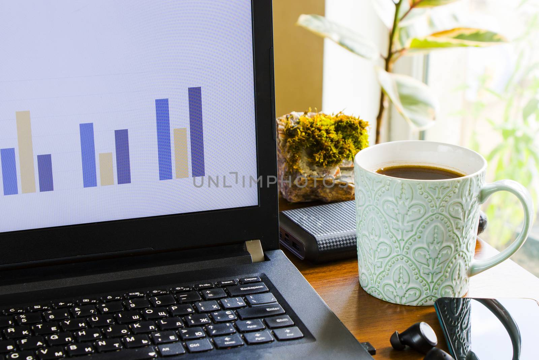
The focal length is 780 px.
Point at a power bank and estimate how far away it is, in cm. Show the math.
Pixel: (320, 231)
Opposite edges: (279, 232), (355, 230)
Size in pixels = √((355 - 279)² + (232 - 230)²) = 76 px
Actual size ≈ 6.0 cm
Distance = focal length · actual size / size in pixels = 780 · 6.0 / 76 = 61.6 cm
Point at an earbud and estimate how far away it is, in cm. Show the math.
Pixel: (415, 338)
Opposite edges: (389, 340), (435, 336)
Size in pixels = √((435 - 389)² + (340 - 336)²) = 46 px
Actual size ≈ 2.9 cm
Distance = focal length · actual size / size in pixels = 780 · 2.9 / 46 = 49.2 cm
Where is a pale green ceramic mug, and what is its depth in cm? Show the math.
Pixel: (423, 222)
Opposite edges: (389, 301), (456, 145)
Size in pixels = √((456 - 389)² + (301 - 145)²) = 170 px
Actual size ≈ 11.4 cm
Distance = focal length · actual size / size in pixels = 780 · 11.4 / 170 = 52.3 cm
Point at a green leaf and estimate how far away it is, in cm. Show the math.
Pixel: (455, 39)
Opposite edges: (407, 44), (503, 36)
Size in pixels = √((503 - 407)² + (44 - 36)²) = 96 px
Actual size ≈ 10.7 cm
Distance = focal length · actual size / size in pixels = 780 · 10.7 / 96 = 86.9 cm
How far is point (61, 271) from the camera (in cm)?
55.6
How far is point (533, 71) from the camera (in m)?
1.024
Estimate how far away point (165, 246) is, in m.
0.565
